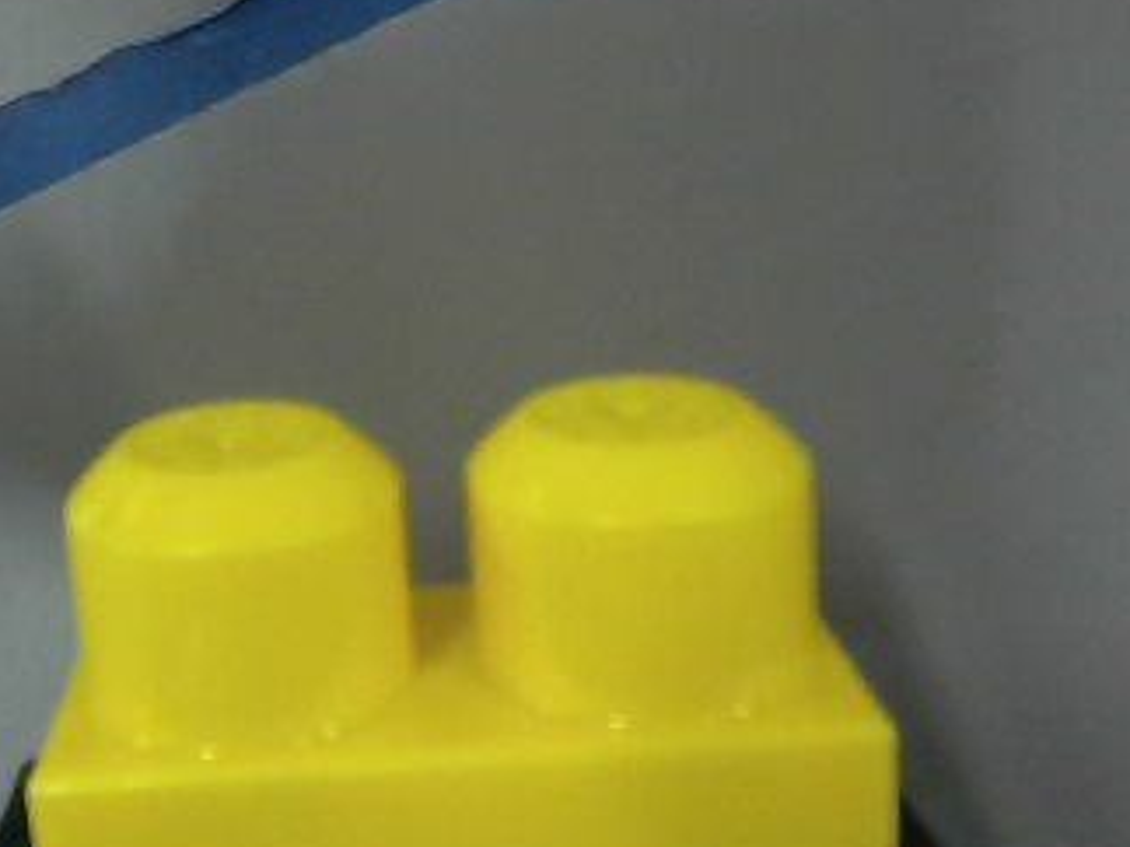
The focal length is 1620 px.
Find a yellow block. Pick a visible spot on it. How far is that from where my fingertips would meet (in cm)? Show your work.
Where the fingertips would meet: at (464, 816), depth ≈ 16.0 cm
Yellow block: at (460, 824), depth ≈ 11.8 cm
Forward = object depth − fingertip depth = 11.8 − 16.0 = -4.2 cm
Right of the fingertips ≈ -0.4 cm
Down from the fingertips ≈ -1.4 cm
Total distance = √(forward² + right² + down²) = √((-4.2)² + (-0.4)² + (-1.4)²) = 4.4 cm
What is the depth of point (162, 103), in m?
0.173
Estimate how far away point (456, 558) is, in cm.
18.2
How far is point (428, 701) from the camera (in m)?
0.125
